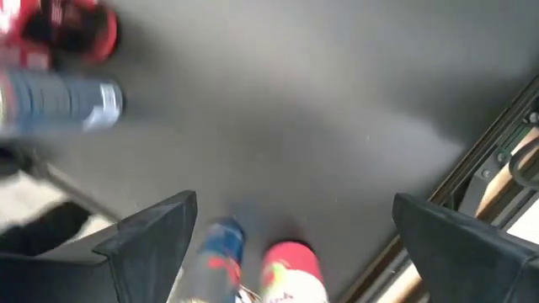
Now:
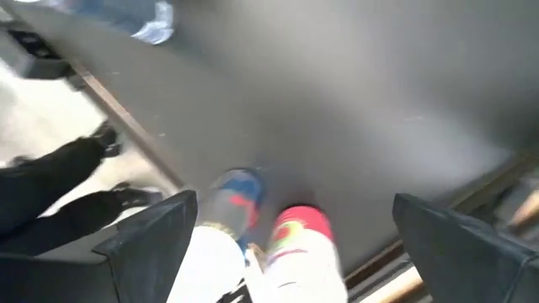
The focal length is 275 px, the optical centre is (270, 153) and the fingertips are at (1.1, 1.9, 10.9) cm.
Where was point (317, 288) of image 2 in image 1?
out of view
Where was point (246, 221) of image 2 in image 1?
[229, 282]
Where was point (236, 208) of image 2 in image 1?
[216, 272]
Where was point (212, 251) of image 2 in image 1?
out of view
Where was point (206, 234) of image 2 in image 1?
out of view
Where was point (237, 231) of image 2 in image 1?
[221, 298]
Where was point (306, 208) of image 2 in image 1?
[289, 244]
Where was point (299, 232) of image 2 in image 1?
[284, 276]
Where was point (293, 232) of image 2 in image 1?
[278, 277]
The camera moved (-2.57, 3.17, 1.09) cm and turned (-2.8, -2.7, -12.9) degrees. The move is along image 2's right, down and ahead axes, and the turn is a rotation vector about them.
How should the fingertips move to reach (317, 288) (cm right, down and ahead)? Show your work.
Same point in image 1: out of view, so can't triangulate
Estimated depth ≈ 20.7 cm
Right of the camera = (x − centre x) × depth / focal length = (317 − 270) × 20.7 / 275 = 3.5 cm
Down from the camera = (y − centre y) × depth / focal length = (288 − 153) × 20.7 / 275 = 10.2 cm
Offset = (right, down, depth) − fingertips = (3.5, 10.2, 20.7) − (1.1, 1.9, 10.9) = (2.4, 8.3, 9.8) cm
Between the fingers? no
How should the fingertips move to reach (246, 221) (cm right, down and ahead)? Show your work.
Same point in image 1: (229, 282)
Lens distortion: small
With the camera's turn undone = (229, 282) rotated by (2.8, 2.7, 12.9) degrees = (217, 255)
Parallax in y = 255 − 221 = 34 px
Pixels from centre = 255 − 153 = 102 px
Depth = (focal length × move down − pixels from centre × move ahead) / parallax = (275 × 3.17 − 102 × 1.09) / 34 = (871.75 − 111.18) / 34 = 760.57 / 34 = 22.4 cm
Right of the camera = (x − centre x) × depth / focal length = (246 − 270) × 22.4 / 275 = -2.0 cm
Down from the camera = (y − centre y) × depth / focal length = (221 − 153) × 22.4 / 275 = 5.5 cm
Offset = (right, down, depth) − fingertips = (-2.0, 5.5, 22.4) − (1.1, 1.9, 10.9) = (-3.1, 3.6, 11.5) cm
Between the fingers? no
